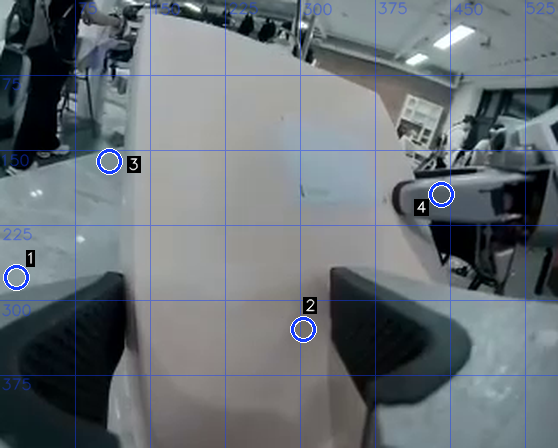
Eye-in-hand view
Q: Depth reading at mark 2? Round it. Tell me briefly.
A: Depth: 3 inches.
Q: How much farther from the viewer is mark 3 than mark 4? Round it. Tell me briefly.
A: It's 11 inches farther away.
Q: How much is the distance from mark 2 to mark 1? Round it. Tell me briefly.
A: I'd say 11 inches.
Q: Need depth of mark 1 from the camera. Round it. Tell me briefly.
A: It's 8 inches away.
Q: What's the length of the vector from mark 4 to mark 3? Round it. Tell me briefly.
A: The distance is about 21 inches.
